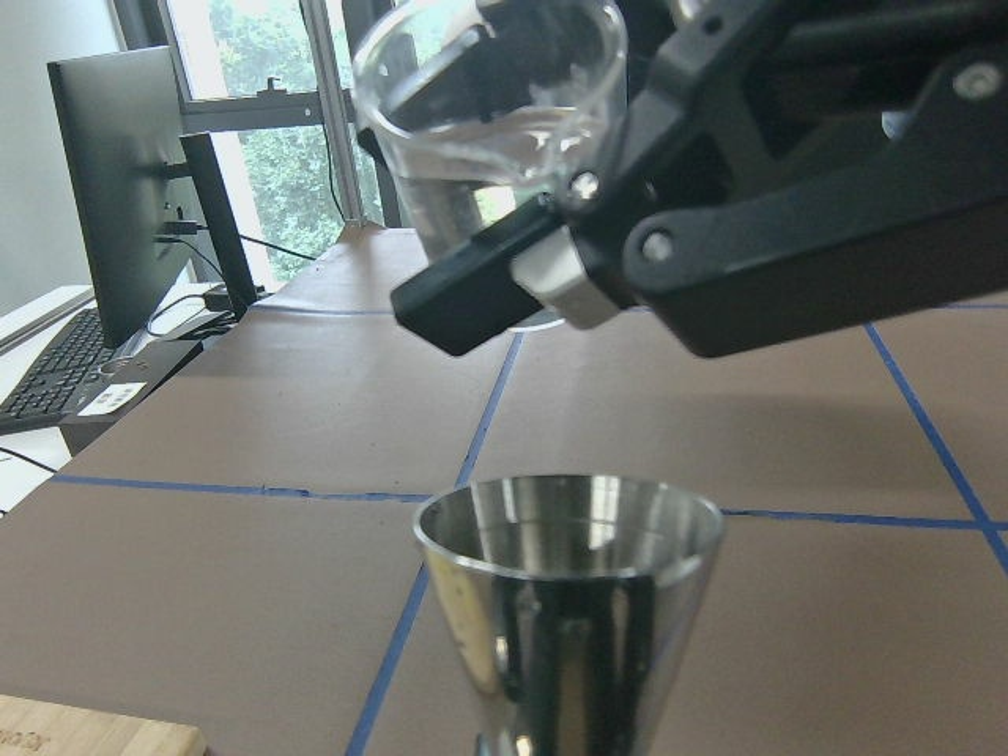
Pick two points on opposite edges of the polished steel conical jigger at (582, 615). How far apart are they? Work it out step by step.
Actual size ≈ 5.9 cm
Endpoints: (446, 615), (693, 615)
Size in pixels = 693 − 446 = 247 px
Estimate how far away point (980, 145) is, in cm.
9.5
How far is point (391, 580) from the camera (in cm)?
53.2
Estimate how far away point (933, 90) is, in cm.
9.9
